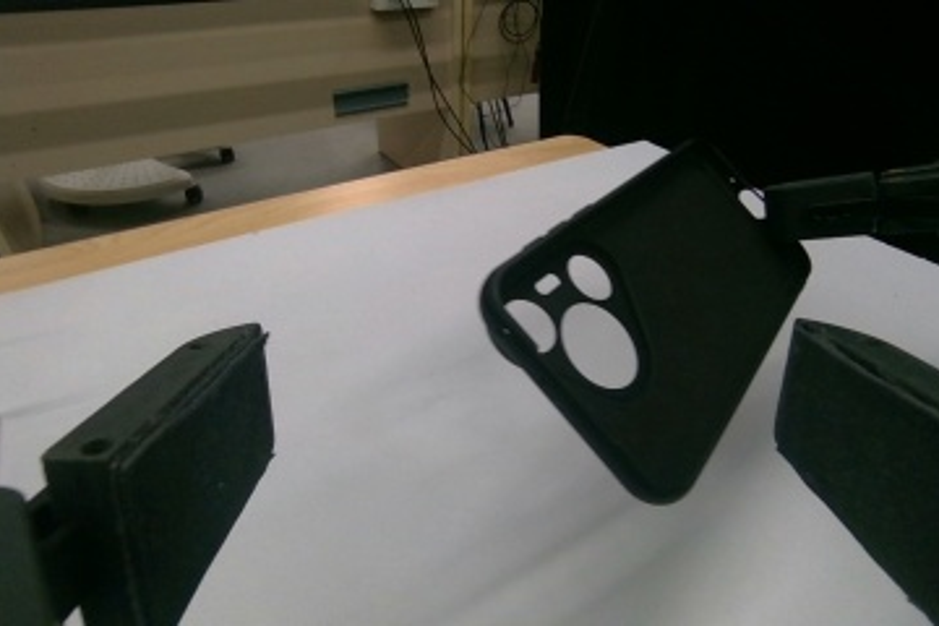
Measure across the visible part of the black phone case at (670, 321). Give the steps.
Actual span ~ 8.1 cm
Opposite edges: (573, 216), (741, 398)
Span in pixels = sqrt((741 - 573)**2 + (398 - 216)**2) = 248 px
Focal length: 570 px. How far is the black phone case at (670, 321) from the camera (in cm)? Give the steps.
Depth = focal length * actual span / span in pixels = 570 * 8.1 / 248 = 18.6 cm
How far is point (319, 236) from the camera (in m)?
0.416
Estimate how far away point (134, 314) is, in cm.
33.8
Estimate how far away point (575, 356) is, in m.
0.313
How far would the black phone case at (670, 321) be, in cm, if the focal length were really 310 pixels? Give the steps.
Depth = focal length * actual span / span in pixels = 310 * 8.1 / 248 = 10.1 cm
